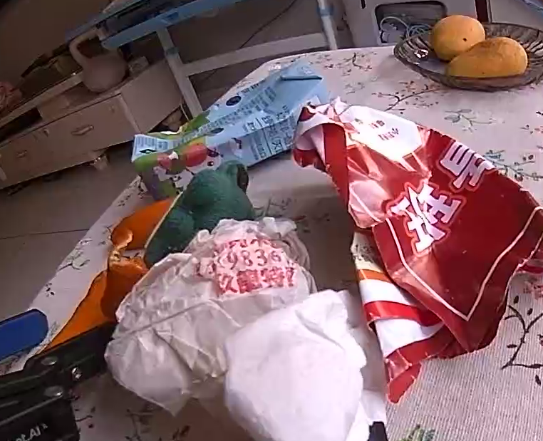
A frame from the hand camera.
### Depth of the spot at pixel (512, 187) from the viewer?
0.148 meters

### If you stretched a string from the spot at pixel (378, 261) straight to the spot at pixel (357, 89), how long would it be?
0.224 meters

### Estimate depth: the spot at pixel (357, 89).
0.338 meters

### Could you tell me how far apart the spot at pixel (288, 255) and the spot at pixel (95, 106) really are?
1.612 meters

